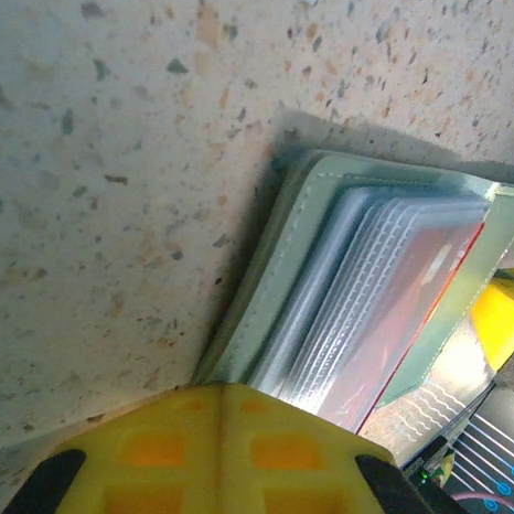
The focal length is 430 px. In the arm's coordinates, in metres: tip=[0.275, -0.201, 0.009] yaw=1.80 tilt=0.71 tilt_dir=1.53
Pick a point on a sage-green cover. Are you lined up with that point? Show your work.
Sage-green cover: at (301, 249)
Going straight down, the gripper lands at: (207, 395)
Gap right in the image: about 0.019 m
Gap up in the image: about 0.034 m
Image right, in the arm's axes = (cos(yaw), sin(yaw)) = (cos(1.80), sin(1.80)) = (-0.227, 0.974)
Image up, in the arm's axes = (-sin(yaw), cos(yaw)) = (-0.974, -0.227)
Move = gap right * image right + gap up * image up = 0.019 * (-0.227, 0.974) + 0.034 * (-0.974, -0.227) = (-0.037, 0.011) m
Target = tip + move = (0.275, -0.201) + (-0.037, 0.011) = (0.238, -0.190) m
Distance to move = sqrt((-0.037)^2 + 0.011^2) = 0.039 m
Lined up (within 0.02 m)? 0.039 >= 0.02, so no
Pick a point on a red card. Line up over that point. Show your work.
Red card: at (426, 278)
Going straight down, the gripper lands at: (207, 395)
Gap right in the image: about 0.057 m
Gap up in the image: about 0.014 m
Image right, in the arm's axes = (cos(yaw), sin(yaw)) = (cos(1.80), sin(1.80)) = (-0.227, 0.974)
Image up, in the arm's axes = (-sin(yaw), cos(yaw)) = (-0.974, -0.227)
Move = gap right * image right + gap up * image up = 0.057 * (-0.227, 0.974) + 0.014 * (-0.974, -0.227) = (-0.027, 0.052) m
Target = tip + move = (0.275, -0.201) + (-0.027, 0.052) = (0.248, -0.149) m
Distance to move = sqrt((-0.027)^2 + 0.052^2) = 0.059 m
Already lined up (within 0.02 m)? 0.059 >= 0.02, so no
